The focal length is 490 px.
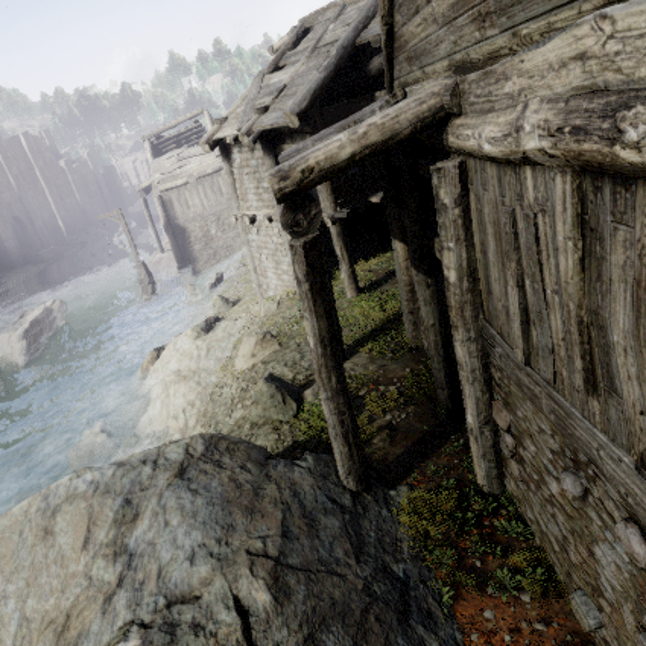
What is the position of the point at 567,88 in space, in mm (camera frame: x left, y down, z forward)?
(-1533, -1491, 3089)

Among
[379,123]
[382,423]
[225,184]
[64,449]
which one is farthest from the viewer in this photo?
[225,184]

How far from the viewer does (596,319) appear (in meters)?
3.52

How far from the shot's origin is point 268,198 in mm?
16177

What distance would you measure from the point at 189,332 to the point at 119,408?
11.7 feet

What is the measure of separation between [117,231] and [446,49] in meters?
61.3

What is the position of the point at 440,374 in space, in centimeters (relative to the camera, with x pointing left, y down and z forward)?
(-207, 89, 911)

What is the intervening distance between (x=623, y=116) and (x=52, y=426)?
19564 millimetres

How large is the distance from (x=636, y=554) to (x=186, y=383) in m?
12.7

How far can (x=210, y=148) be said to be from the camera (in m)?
16.1

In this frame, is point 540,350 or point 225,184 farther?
point 225,184

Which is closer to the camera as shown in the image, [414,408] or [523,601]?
[523,601]

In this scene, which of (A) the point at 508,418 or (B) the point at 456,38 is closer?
(B) the point at 456,38

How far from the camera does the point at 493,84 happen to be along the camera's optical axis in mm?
4294

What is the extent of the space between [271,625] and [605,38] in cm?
569

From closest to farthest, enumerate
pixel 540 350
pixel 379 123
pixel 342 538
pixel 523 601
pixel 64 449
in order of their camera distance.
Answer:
pixel 540 350 < pixel 379 123 < pixel 523 601 < pixel 342 538 < pixel 64 449

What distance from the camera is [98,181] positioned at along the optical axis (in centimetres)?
6184

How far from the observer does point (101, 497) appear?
21.7 feet

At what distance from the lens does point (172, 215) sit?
31282 mm

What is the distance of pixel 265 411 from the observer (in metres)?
10.5

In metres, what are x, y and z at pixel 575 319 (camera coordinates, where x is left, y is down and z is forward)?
(-1.79, -0.04, 3.64)

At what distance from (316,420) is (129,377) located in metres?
12.1

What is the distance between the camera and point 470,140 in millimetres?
4952
